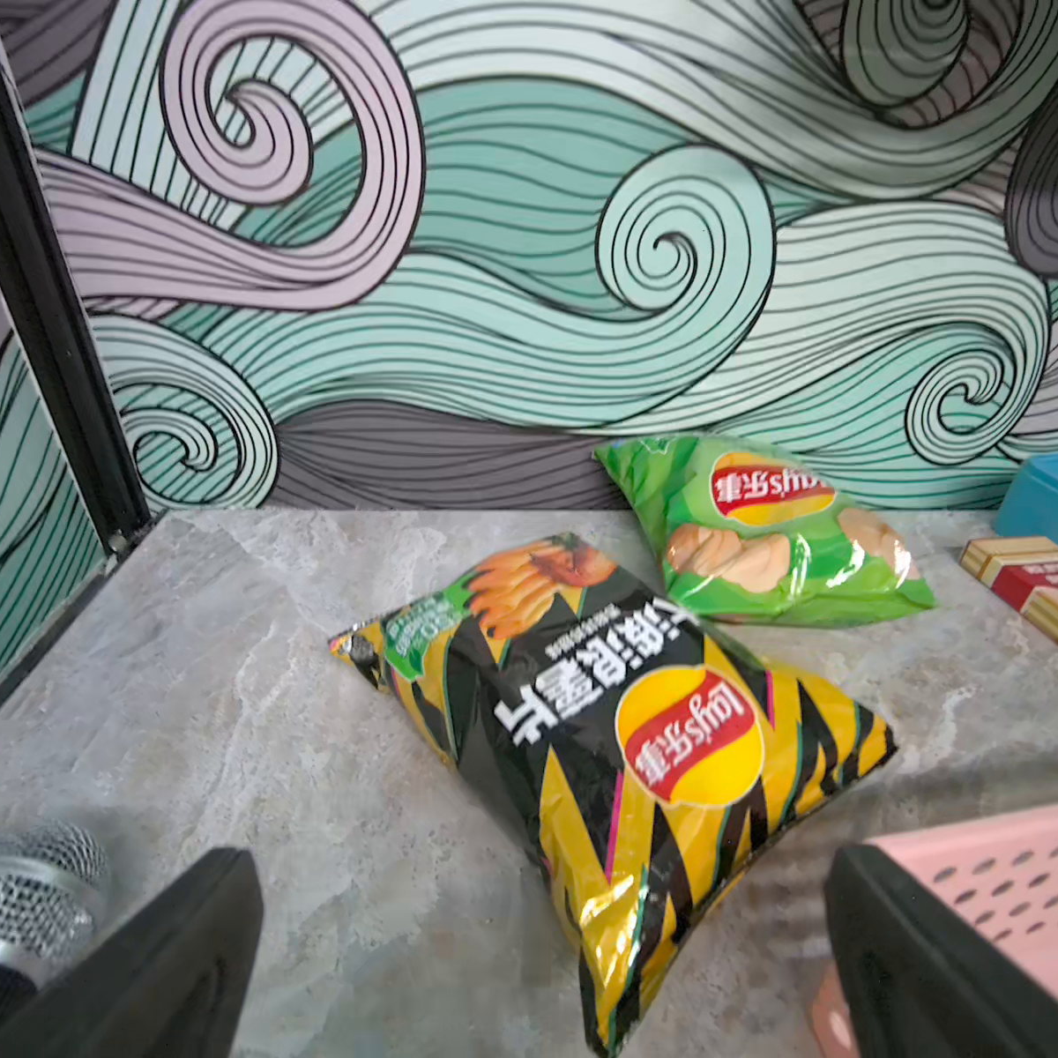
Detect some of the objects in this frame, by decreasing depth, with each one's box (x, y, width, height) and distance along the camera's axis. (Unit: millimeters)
1. green chip bag: [595, 436, 340, 191]; 367 mm
2. black yellow chip bag: [331, 535, 564, 520]; 224 mm

